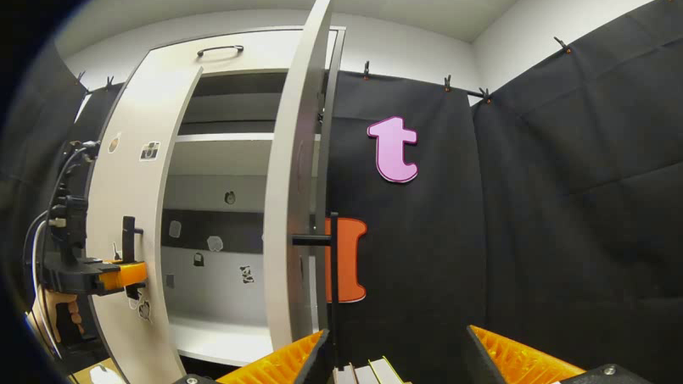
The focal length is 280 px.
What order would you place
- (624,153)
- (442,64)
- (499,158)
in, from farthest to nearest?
(442,64) > (499,158) > (624,153)

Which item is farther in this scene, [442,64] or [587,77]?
[442,64]

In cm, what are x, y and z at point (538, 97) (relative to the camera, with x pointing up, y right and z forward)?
(47.6, 79.7, 86.1)

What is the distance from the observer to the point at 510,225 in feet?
3.15

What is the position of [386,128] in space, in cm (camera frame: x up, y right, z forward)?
(30.7, 18.2, 111.0)

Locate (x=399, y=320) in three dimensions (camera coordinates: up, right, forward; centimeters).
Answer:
(-54.7, 19.8, 89.4)

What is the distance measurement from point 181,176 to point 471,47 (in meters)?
2.91

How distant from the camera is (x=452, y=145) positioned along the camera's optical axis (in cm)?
116.2

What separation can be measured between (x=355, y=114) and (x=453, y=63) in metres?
1.66

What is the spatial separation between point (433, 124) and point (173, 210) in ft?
3.69

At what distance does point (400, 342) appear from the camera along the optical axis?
866 mm

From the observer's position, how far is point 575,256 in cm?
61.3

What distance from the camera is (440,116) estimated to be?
1.20 meters

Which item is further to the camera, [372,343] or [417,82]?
[417,82]

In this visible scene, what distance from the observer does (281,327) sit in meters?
0.16

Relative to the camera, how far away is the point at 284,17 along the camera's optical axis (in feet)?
6.13

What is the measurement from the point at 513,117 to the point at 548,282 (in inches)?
33.10

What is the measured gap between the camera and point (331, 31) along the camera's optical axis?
56.6 centimetres

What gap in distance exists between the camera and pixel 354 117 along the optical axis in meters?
1.11

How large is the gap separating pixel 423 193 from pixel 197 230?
84.4 centimetres

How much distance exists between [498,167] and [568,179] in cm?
41.2

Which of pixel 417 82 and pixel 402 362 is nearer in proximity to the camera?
pixel 402 362

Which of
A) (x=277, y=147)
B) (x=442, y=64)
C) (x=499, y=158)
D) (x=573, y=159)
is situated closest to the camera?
(x=277, y=147)
